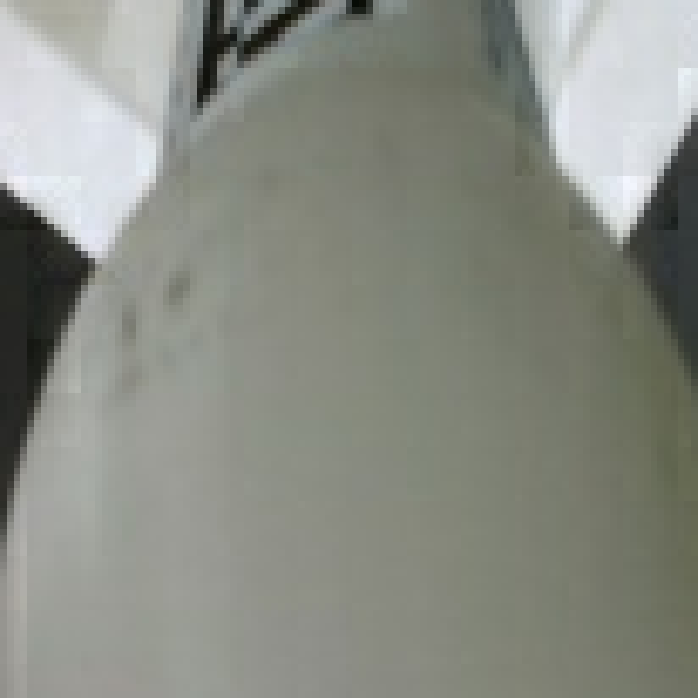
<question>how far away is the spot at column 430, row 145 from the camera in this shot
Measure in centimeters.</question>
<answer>7.9 cm</answer>
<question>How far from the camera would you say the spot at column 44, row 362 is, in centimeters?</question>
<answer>24.4 cm</answer>
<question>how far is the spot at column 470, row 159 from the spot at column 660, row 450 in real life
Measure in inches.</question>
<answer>0.7 in</answer>
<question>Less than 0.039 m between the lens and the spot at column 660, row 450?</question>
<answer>no</answer>
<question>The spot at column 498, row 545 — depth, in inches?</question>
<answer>2.8 in</answer>
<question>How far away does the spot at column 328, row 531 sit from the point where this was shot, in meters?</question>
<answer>0.070 m</answer>
